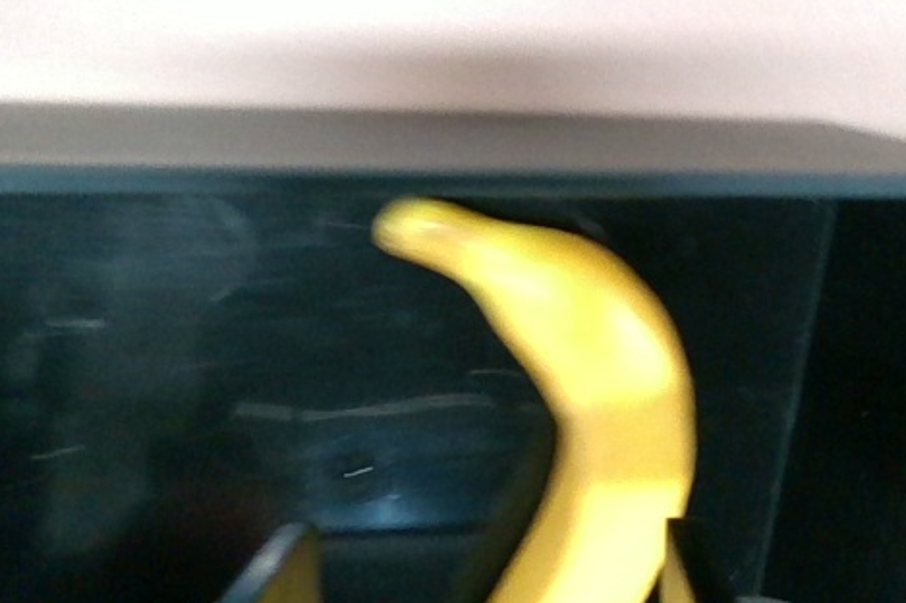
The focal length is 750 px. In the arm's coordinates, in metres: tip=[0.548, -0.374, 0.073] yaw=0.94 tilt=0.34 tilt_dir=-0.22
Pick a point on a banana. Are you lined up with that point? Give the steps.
Banana: pixel (595, 339)
Going straight down, the gripper lands at: (470, 367)
Error right in the image ≈ 0.033 m
Error up in the image ≈ 0.022 m
Image right, in the arm's axes = (cos(yaw), sin(yaw)) = (cos(0.94), sin(0.94)) = (0.590, 0.808)
Image up, in the arm's axes = (-sin(yaw), cos(yaw)) = (-0.808, 0.590)
Move = error right · image right + error up · image up = 0.033 · (0.590, 0.808) + 0.022 · (-0.808, 0.590) = (0.002, 0.040) m
New position = tip + move = (0.548, -0.374) + (0.002, 0.040) = (0.550, -0.334) m
Distance to move = √(0.002² + 0.040²) = 0.040 m
Lined up (within 0.02 m)? 0.040 ≥ 0.02, so no
